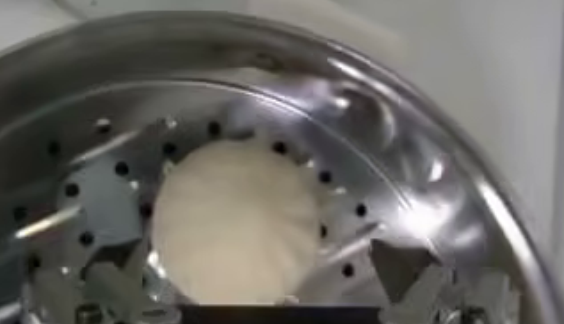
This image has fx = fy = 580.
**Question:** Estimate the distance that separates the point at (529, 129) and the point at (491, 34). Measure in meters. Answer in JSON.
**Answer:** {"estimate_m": 0.089}

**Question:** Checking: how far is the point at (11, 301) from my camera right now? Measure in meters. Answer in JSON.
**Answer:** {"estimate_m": 0.256}

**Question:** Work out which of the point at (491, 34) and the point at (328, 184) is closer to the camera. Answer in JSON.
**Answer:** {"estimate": "point at (328, 184)"}

